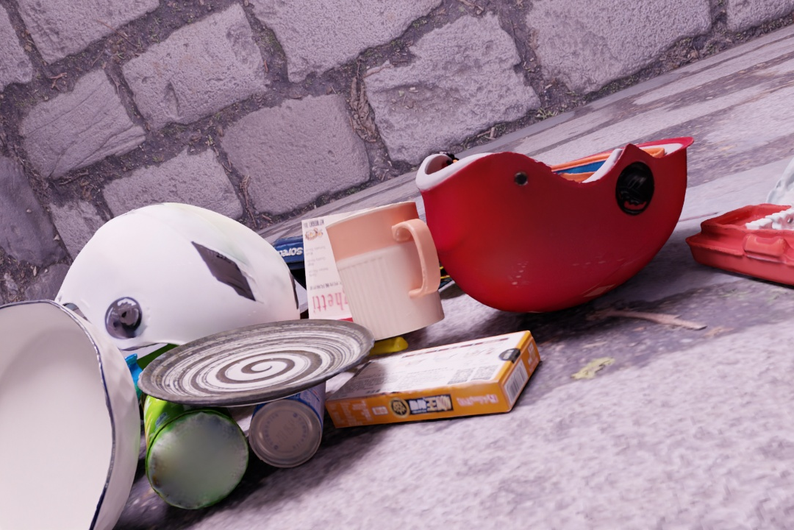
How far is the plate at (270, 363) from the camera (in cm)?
52.1
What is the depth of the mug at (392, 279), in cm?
57.7
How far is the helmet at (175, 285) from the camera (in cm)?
71.9
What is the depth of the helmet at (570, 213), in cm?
58.5
